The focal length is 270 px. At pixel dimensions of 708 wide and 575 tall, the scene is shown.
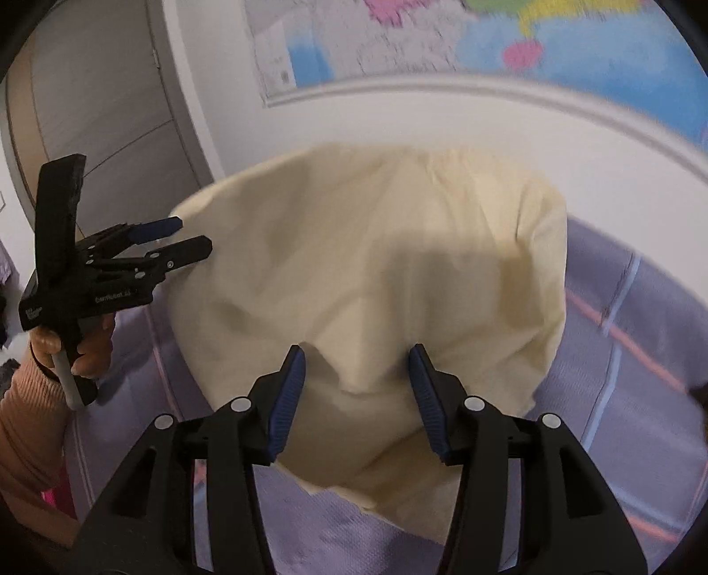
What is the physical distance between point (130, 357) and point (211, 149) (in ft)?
3.568

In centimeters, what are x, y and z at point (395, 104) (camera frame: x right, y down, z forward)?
(5.5, -23.3, 29.0)

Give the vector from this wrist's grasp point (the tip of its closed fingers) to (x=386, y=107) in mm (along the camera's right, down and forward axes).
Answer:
(44, -274, 175)

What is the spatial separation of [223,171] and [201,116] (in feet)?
0.968

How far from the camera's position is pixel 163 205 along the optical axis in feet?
3.088

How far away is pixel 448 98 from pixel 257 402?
320 mm

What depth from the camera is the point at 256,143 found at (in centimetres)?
66.3

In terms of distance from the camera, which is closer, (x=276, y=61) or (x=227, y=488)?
(x=227, y=488)

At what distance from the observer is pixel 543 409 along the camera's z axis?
10.7cm

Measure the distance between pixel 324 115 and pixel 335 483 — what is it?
1.612 ft

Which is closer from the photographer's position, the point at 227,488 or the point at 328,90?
the point at 227,488

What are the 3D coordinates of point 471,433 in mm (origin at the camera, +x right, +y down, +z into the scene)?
(33, 42, 63)

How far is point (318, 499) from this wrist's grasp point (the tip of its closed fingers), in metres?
0.101

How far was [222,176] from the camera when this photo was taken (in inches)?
42.27

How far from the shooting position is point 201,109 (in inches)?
32.96

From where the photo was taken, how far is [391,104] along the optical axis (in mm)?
294

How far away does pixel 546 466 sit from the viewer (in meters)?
0.042

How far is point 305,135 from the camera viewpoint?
476 millimetres

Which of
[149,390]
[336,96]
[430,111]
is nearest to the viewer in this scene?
[149,390]

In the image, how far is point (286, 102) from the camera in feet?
1.488

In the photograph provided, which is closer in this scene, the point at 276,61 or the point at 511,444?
the point at 511,444

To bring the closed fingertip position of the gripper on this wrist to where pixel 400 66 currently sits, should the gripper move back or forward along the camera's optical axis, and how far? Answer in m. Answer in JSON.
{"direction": "forward", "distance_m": 0.115}

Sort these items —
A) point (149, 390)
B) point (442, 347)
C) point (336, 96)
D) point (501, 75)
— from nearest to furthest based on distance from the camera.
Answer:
1. point (442, 347)
2. point (501, 75)
3. point (149, 390)
4. point (336, 96)

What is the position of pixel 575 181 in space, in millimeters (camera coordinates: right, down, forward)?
(207, -97, 174)

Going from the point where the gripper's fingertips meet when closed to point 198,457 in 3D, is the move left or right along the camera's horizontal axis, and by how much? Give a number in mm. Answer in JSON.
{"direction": "left", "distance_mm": 47}

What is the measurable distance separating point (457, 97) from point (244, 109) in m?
0.630

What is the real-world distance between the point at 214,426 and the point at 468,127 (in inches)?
12.62
